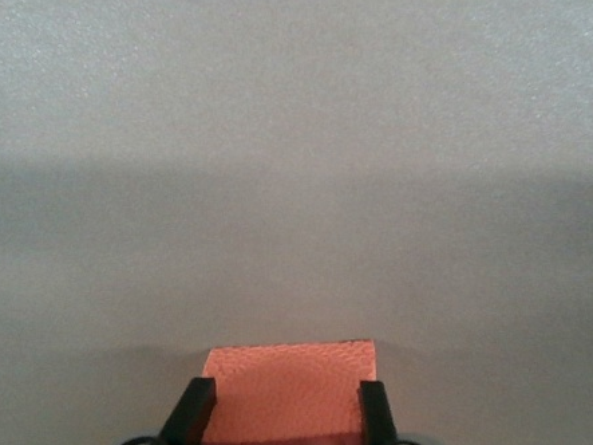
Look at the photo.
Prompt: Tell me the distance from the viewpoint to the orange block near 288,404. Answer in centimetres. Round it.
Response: Roughly 15 centimeters from the viewpoint.

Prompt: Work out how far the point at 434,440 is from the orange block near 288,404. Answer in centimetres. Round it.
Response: ~7 centimeters

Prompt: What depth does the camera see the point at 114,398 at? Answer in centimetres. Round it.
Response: Close to 19 centimeters.

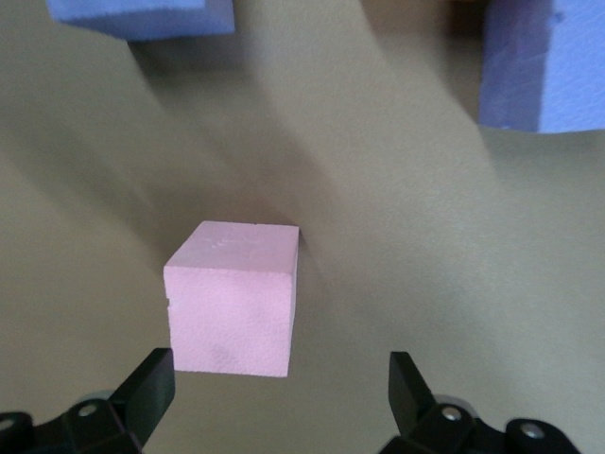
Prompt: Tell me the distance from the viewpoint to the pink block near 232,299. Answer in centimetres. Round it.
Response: Roughly 17 centimeters from the viewpoint.

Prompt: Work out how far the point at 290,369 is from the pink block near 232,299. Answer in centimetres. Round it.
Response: ~11 centimeters

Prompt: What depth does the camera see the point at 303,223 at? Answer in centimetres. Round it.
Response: Close to 22 centimeters.

